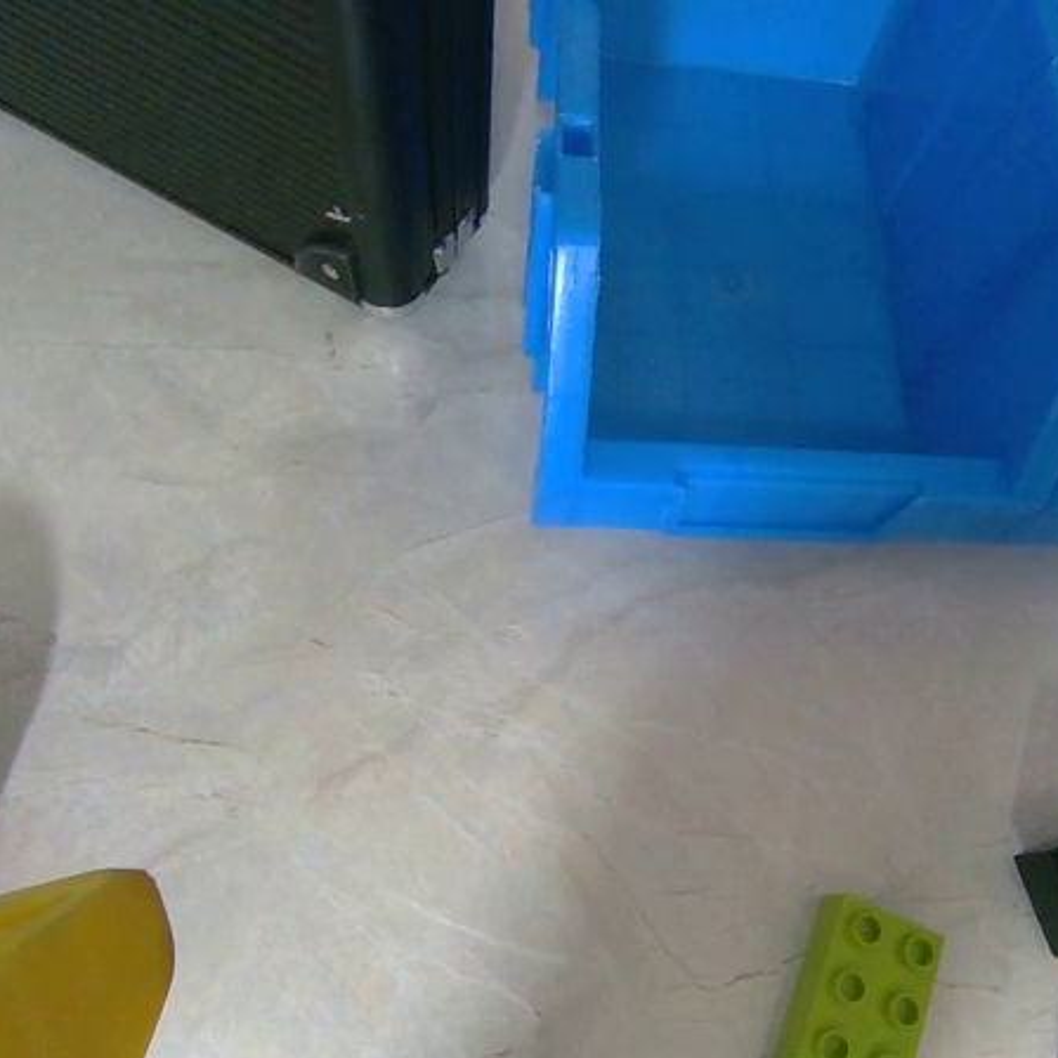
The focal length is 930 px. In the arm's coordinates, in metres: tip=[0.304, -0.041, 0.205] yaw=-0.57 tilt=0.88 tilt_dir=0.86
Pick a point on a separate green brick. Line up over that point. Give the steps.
Separate green brick: pixel (848, 1011)
Where the gripper would land: (517, 955)
Error right in the picture ≈ 0.090 m
Error up in the picture ≈ -0.014 m
Picture right, in the arm's axes = (cos(yaw), sin(yaw)) = (cos(-0.57), sin(-0.57)) = (0.842, -0.540)
Picture up, in the arm's axes = (-sin(yaw), cos(yaw)) = (0.540, 0.842)
Move = error right × picture right + error up × picture up = 0.090 × (0.842, -0.540) + (-0.014) × (0.540, 0.842) = (0.068, -0.060) m
Target = tip + move = (0.304, -0.041) + (0.068, -0.060) = (0.372, -0.101) m
Distance to move = √(0.068² + (-0.060)²) = 0.091 m
Lined up before the move (within 0.02 m)? 0.091 ≥ 0.02, so no
